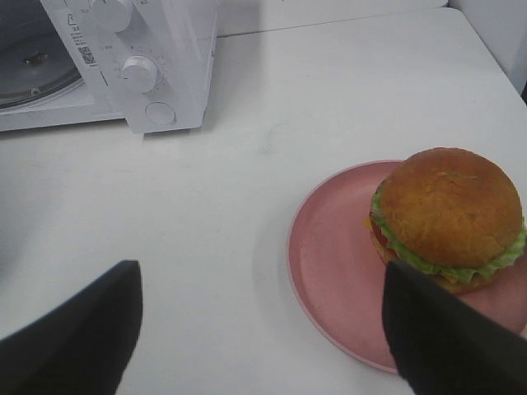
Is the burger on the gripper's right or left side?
Right.
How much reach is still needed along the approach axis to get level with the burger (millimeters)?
171 millimeters.
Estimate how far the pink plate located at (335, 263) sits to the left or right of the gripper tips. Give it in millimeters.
Right 73 millimeters.
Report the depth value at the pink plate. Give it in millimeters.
388 millimeters.
